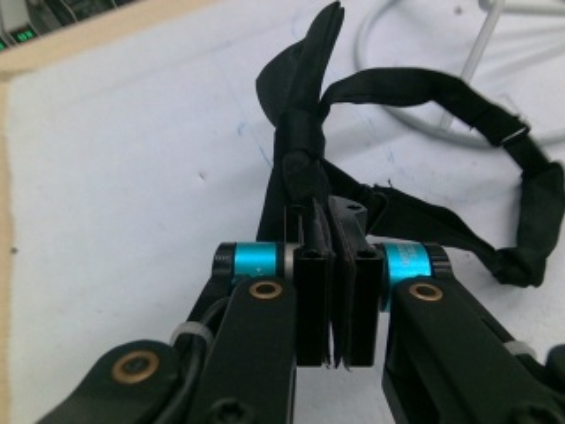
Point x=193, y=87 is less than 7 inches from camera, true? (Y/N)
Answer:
N.
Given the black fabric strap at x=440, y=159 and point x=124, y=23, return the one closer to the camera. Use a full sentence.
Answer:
In the comparison between the black fabric strap at x=440, y=159 and point x=124, y=23, the closer to the camera is the black fabric strap at x=440, y=159.
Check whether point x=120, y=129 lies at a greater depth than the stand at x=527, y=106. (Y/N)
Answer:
Y.
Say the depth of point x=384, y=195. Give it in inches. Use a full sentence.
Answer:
In this image, the depth of point x=384, y=195 is roughly 5.2 inches.
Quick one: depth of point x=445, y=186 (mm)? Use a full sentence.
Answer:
From where the picture was taken, point x=445, y=186 is about 172 millimetres away.
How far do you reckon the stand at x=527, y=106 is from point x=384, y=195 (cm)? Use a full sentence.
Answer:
A straight line from the stand at x=527, y=106 to point x=384, y=195 would be 11.2 centimetres long.
